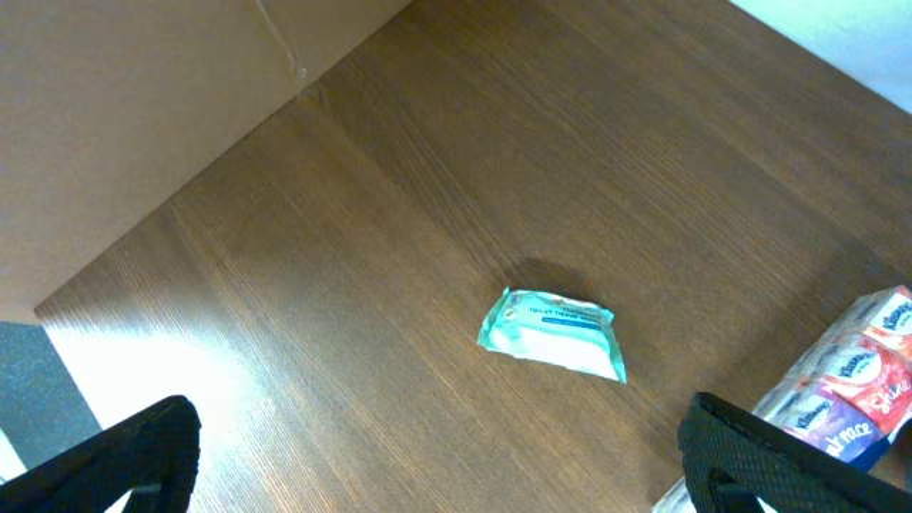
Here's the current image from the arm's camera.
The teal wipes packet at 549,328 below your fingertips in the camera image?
No.

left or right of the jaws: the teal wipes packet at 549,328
Right.

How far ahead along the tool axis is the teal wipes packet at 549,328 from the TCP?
About 25.2 cm.

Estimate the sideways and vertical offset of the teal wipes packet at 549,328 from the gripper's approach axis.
Right by 7.7 cm, then down by 15.2 cm.

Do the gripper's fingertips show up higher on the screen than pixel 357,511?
Yes.

